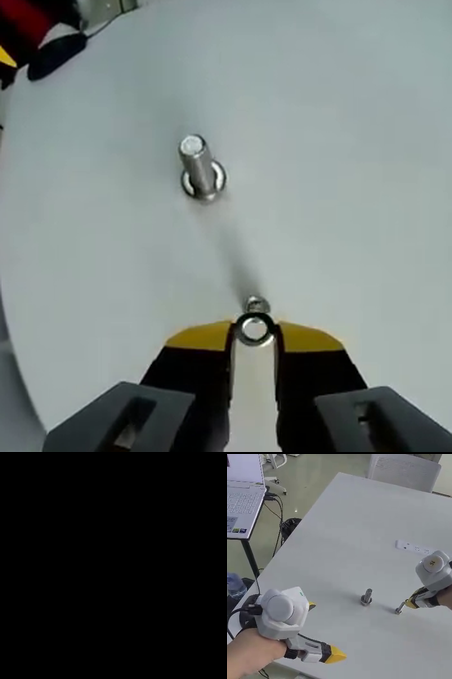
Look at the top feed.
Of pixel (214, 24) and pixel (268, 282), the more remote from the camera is pixel (214, 24).
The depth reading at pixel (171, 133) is 24.9 cm.
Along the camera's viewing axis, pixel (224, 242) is 21.6 cm out.
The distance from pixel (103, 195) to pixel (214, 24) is 27.2 cm.
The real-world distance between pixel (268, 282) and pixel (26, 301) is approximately 23.2 cm.
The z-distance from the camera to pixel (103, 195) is 23.5 cm.
